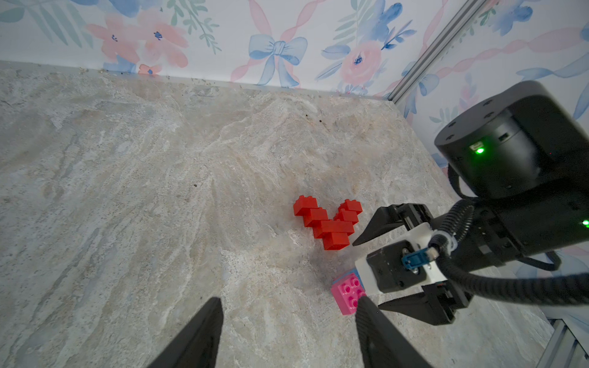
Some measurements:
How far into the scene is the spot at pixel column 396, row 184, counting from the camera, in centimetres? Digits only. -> 51.8
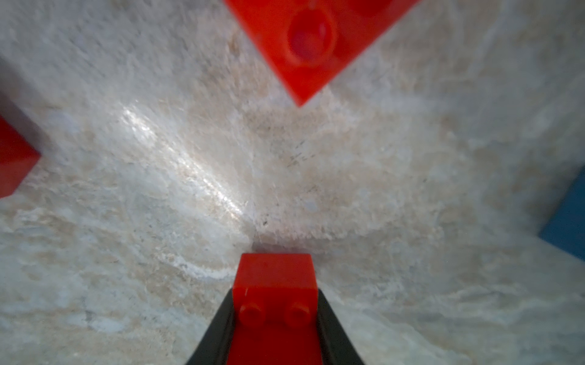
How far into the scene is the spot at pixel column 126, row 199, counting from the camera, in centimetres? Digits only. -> 9.7
